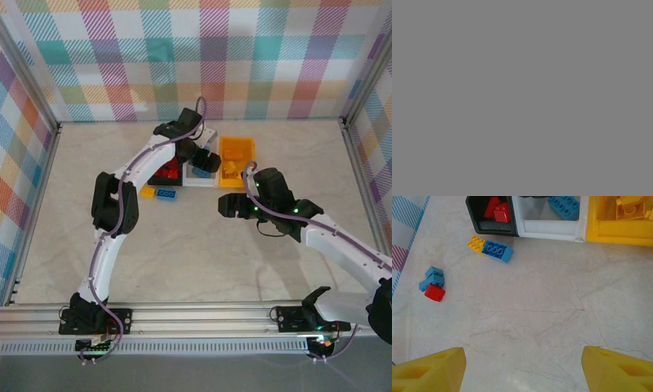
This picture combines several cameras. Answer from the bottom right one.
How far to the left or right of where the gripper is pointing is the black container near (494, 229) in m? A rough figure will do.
0.06 m to the left
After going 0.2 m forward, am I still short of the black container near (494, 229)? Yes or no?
yes
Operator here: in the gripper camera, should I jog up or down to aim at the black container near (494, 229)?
up
